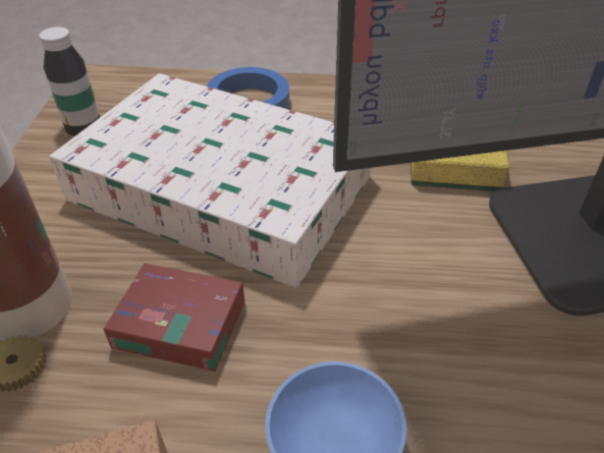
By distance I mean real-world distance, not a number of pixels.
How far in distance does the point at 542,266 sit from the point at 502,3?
264mm

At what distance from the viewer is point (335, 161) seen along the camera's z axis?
0.446 metres

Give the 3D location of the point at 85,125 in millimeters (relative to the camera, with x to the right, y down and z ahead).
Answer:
(-256, -120, 709)

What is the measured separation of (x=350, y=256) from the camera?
0.571 meters

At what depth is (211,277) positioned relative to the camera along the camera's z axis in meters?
0.517

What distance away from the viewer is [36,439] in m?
0.444

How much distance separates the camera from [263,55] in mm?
2383

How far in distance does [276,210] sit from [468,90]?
19.9cm

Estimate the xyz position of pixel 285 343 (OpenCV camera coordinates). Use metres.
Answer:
(-0.014, 0.099, 0.501)

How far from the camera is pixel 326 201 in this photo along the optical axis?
1.779ft

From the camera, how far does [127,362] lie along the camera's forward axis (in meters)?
0.490

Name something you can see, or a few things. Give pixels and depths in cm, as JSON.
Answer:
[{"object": "gear", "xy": [13, 363], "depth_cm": 49.1}, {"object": "bottle", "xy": [68, 81], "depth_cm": 66.5}, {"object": "bowl", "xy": [336, 427], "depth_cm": 44.2}, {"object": "box", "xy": [176, 316], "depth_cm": 48.7}]

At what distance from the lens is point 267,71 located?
777mm
